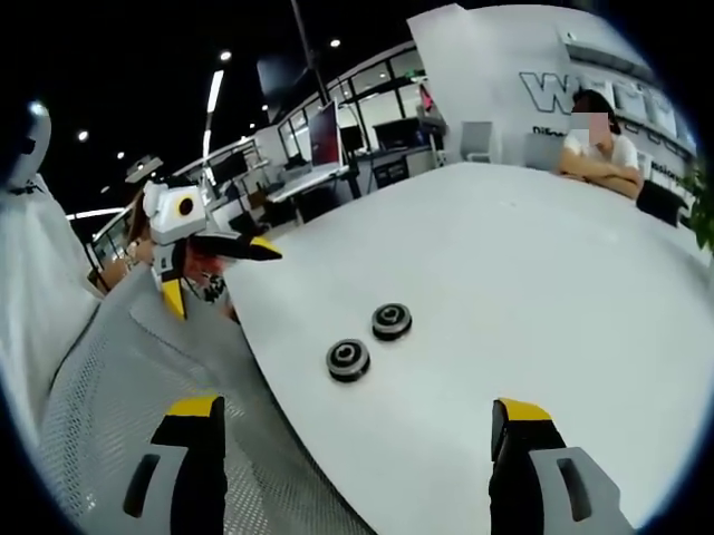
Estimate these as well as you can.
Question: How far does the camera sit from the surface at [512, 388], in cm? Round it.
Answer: Roughly 16 centimeters from the viewpoint.

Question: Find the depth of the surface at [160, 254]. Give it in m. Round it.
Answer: Around 0.21 meters.

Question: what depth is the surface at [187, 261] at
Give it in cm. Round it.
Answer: Close to 27 centimeters.

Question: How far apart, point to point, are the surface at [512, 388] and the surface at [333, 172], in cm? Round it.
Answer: Just about 71 centimeters.

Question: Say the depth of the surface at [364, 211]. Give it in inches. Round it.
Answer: Looks like 25 inches.

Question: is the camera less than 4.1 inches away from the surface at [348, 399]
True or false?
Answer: False

